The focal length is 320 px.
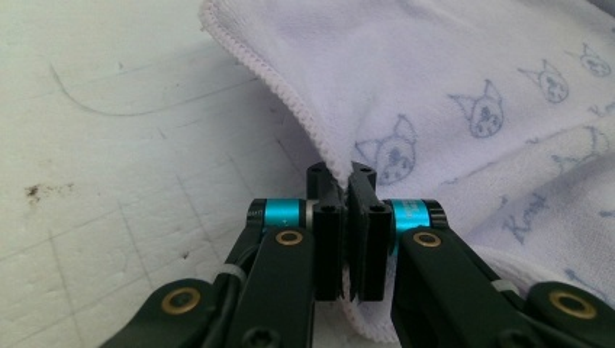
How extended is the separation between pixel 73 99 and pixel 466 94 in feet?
0.552

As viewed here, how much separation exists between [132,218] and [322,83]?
0.089m

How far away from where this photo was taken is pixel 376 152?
11.8 centimetres

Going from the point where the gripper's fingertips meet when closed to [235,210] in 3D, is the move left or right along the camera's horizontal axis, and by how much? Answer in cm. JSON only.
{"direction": "left", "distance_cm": 3.4}

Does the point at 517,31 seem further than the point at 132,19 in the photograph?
Yes

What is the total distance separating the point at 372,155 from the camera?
4.60 inches

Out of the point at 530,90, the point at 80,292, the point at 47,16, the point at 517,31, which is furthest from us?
the point at 517,31

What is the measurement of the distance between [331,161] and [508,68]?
0.141m

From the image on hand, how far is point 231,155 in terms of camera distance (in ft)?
0.386

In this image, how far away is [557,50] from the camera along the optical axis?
18.9 cm

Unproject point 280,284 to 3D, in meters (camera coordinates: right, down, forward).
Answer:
(-0.005, 0.020, 0.057)

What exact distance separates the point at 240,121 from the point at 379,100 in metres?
0.060

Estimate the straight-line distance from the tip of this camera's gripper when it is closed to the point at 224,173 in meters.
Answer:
0.041

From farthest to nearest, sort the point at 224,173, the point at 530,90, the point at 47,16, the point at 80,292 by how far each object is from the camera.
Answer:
the point at 530,90 → the point at 47,16 → the point at 224,173 → the point at 80,292

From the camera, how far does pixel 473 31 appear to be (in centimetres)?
18.2

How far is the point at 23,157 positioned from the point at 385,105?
0.438ft

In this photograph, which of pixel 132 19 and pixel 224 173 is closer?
pixel 224 173

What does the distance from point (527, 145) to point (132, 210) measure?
6.34 inches

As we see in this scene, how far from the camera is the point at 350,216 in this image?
85mm

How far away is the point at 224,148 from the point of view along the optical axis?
11.9 centimetres

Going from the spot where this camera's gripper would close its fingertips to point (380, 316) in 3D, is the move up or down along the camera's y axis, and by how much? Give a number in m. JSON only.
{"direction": "down", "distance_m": 0.030}

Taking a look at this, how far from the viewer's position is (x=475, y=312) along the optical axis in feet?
0.168

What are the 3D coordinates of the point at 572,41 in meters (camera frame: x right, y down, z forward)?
(0.166, -0.084, 0.197)

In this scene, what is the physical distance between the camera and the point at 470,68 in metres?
0.164

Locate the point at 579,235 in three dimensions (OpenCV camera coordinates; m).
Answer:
(0.100, 0.023, 0.115)

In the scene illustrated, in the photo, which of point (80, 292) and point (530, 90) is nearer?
point (80, 292)

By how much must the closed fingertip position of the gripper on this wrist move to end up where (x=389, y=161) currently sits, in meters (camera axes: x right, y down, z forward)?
(0.021, -0.012, 0.004)
